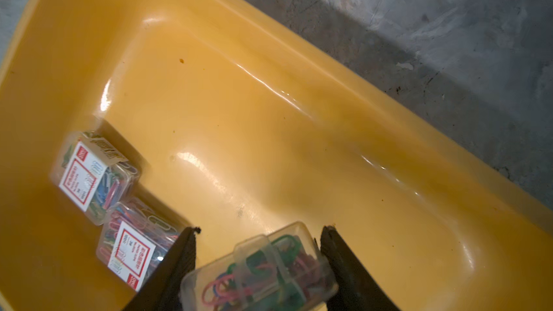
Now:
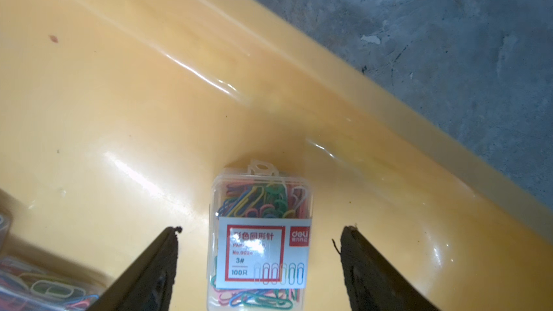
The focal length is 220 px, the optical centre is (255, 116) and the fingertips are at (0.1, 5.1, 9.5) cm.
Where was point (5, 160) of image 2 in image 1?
[144, 134]
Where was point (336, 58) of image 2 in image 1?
[371, 84]
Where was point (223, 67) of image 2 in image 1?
[285, 81]
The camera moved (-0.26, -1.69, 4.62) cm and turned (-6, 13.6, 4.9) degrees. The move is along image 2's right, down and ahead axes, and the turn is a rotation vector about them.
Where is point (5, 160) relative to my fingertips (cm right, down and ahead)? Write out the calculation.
Match in image 1: (144, 134)
Lens distortion: small
Corrected for the turn = (144, 134) rotated by (6, -13.6, -4.9) degrees = (70, 125)
Disparity in x = 70 - 5 = 65 px
Pixels from centre = 70 - 255 = -185 px
Depth = (focal length × move right - pixels from centre × move ahead) / disparity = (220 × (-0.26) - (-185) × 4.62) / 65 = (-57.2 - (-854.7)) / 65 = 797.5 / 65 = 12.3 cm
Right of the camera = (x - centre x) × depth / focal length = (5 - 255) × 12.3 / 220 = -14.0 cm
Down from the camera = (y - centre y) × depth / focal length = (160 - 116) × 12.3 / 220 = 2.5 cm
Offset = (right, down, depth) - fingertips = (-14.0, 2.5, 12.3) - (0.1, 5.1, 9.5) = (-14.1, -2.6, 2.8) cm
Is that point where the fingertips would close? no
